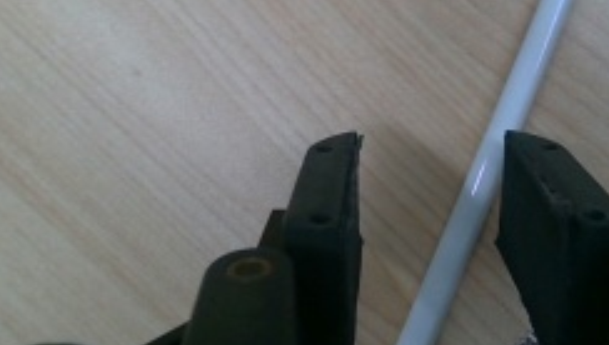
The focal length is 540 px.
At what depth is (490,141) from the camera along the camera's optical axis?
0.111m

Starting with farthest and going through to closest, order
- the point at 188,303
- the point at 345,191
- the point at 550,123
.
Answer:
1. the point at 188,303
2. the point at 550,123
3. the point at 345,191

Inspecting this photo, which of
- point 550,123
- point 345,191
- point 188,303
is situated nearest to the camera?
point 345,191

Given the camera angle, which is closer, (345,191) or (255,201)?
(345,191)

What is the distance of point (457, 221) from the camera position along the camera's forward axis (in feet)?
0.373

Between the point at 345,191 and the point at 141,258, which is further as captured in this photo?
the point at 141,258

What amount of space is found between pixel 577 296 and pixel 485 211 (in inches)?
1.81

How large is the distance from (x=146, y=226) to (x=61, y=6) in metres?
0.053

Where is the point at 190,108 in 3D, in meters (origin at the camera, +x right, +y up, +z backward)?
(-0.025, 0.014, -0.124)

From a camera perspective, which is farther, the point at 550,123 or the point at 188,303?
the point at 188,303

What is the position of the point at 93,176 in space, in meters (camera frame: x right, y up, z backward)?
(-0.047, -0.001, -0.130)

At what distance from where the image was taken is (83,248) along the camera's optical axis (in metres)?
0.132

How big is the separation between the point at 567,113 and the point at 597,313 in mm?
53

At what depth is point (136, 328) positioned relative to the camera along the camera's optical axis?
132 millimetres

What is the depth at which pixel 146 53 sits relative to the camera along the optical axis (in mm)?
125

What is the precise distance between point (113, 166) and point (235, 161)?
0.092 ft

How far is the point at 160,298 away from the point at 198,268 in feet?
0.037

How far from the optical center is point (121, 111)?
0.127 m

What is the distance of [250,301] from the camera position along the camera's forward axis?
64 mm

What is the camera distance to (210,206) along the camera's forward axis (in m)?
0.125

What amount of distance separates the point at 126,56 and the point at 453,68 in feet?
0.237

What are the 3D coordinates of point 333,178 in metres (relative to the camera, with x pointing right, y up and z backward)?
(0.004, -0.001, -0.081)

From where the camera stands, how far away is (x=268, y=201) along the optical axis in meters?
0.122
